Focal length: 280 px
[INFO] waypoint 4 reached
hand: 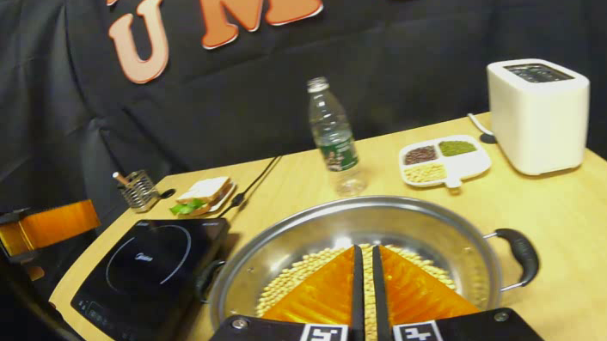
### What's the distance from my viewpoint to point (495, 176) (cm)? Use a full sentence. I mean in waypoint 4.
Seen from the camera, point (495, 176) lies at a depth of 36.9 centimetres.

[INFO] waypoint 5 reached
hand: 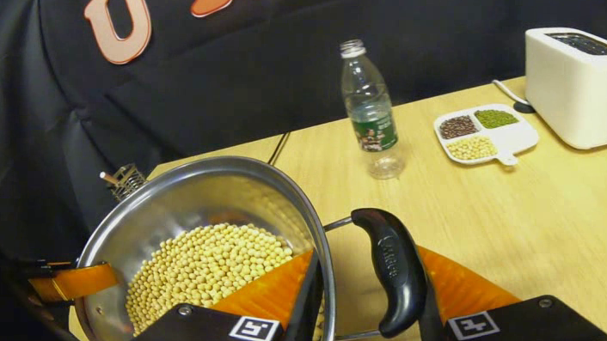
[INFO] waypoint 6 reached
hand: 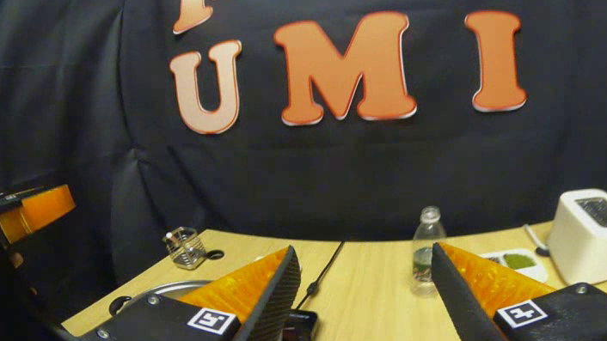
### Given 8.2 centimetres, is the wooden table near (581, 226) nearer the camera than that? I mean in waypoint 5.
no

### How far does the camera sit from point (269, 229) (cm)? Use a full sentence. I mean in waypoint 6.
From where the picture was taken, point (269, 229) is about 88.5 centimetres away.

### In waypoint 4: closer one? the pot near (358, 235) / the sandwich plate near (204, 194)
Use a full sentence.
For the pot near (358, 235) versus the sandwich plate near (204, 194), closer to the camera is the pot.

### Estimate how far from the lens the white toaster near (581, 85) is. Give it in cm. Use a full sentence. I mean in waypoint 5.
The range from the camera to the white toaster near (581, 85) is 19.8 centimetres.

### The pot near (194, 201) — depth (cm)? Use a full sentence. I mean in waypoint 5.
The pot near (194, 201) has a depth from the camera of 26.2 centimetres.

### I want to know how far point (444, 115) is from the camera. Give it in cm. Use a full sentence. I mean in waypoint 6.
The distance between the camera and point (444, 115) comes out to 61.5 centimetres.

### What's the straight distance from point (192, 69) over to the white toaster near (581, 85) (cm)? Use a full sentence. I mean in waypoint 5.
The segment joining point (192, 69) and the white toaster near (581, 85) has a length of 81.4 centimetres.

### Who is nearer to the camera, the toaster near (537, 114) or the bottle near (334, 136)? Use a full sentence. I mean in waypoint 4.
Between the toaster near (537, 114) and the bottle near (334, 136), the one closer to the camera is the toaster.

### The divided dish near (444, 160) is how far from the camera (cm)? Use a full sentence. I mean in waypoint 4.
The estimated depth of the divided dish near (444, 160) from the camera is 44.3 centimetres.

